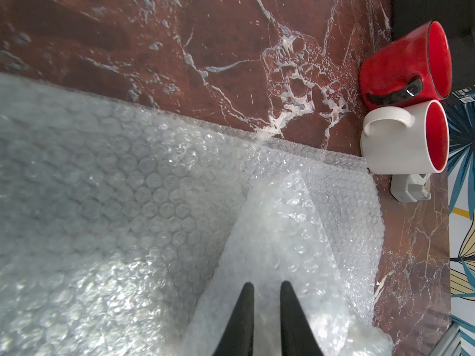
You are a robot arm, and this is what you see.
(1) Length of the straight line joining the red mug @ (x=406, y=74) and the bubble wrap @ (x=117, y=184) in m? Just the number.
Solution: 0.311
(2) Exceeds 0.06 m in width: the red mug @ (x=406, y=74)?
Solution: yes
(3) Please tell me whether the red mug @ (x=406, y=74) or the bubble wrap @ (x=117, y=184) is farther from the camera.
Solution: red mug
